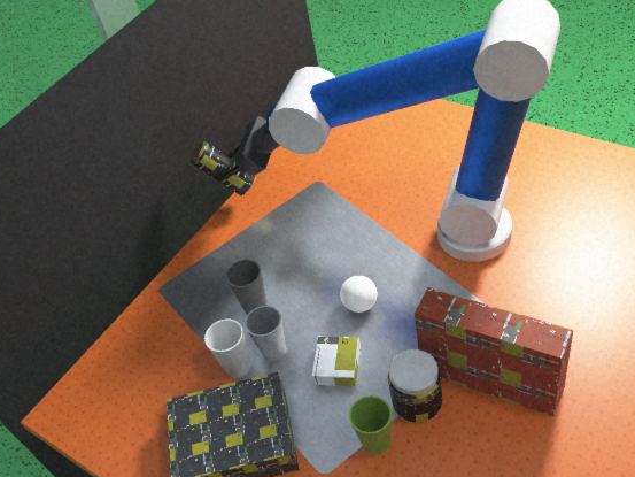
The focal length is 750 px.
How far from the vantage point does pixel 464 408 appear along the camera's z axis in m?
1.226

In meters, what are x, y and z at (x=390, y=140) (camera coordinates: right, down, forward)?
(0.163, -0.217, 1.698)

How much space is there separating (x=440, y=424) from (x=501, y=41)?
23.37 inches

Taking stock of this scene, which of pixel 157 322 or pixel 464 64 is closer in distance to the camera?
pixel 464 64

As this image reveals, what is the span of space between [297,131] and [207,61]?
0.380 m

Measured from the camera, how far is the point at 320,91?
1296 mm

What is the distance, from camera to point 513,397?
1.205 m

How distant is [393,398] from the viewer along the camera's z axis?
3.943 feet

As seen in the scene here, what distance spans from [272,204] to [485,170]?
20.10 inches

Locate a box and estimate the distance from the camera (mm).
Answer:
(495, 349), 1133 mm

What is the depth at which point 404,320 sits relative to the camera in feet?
4.473

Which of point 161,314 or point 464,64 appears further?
point 161,314

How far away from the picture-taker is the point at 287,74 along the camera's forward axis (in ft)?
6.046

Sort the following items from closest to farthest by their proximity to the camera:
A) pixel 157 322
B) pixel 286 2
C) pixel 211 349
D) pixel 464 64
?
pixel 464 64
pixel 211 349
pixel 157 322
pixel 286 2

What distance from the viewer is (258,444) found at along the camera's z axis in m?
1.177

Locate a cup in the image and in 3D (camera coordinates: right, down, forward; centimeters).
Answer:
(224,339), at (-16.5, 18.0, 133.2)

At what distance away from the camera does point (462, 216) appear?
136.0 cm

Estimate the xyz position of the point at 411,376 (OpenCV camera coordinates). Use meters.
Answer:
(0.146, 0.213, 1.165)

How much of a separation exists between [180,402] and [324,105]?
1.829ft
